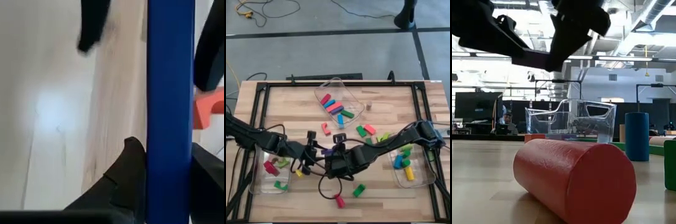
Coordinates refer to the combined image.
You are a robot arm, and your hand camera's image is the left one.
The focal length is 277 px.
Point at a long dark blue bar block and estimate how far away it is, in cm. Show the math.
Location: (170, 105)
Edge pixels: (147, 108), (192, 108)
Apparent size = 192 − 147 = 45 px
True size ≈ 1.4 cm
Depth = focal length × true size ÷ apparent size = 277 × 1.4 ÷ 45 = 8.6 cm
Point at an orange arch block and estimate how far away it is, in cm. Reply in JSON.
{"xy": [215, 106], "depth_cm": 29.1}
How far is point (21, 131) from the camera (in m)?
0.202
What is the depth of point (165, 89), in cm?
8.7
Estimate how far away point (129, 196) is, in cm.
6.6
